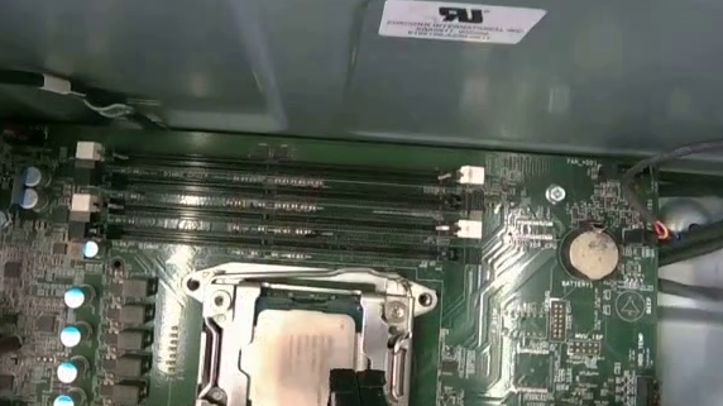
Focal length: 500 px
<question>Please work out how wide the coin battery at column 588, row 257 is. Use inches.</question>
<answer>0.9 inches</answer>
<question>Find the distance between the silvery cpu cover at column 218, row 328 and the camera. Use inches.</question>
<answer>7.8 inches</answer>
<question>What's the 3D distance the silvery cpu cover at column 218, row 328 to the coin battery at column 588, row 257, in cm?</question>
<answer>15.0 centimeters</answer>
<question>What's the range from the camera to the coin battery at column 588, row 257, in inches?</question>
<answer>7.8 inches</answer>
